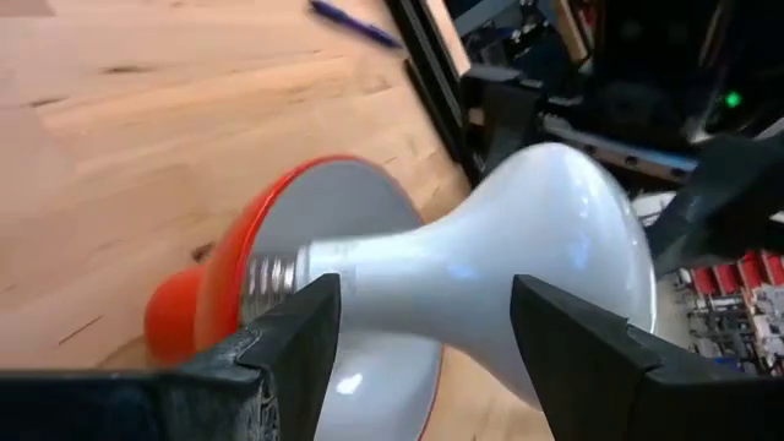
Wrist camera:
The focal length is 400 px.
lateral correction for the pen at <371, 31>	left
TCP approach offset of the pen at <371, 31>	38.6 centimeters
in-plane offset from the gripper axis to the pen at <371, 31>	left by 3.7 centimeters, up by 10.6 centimeters
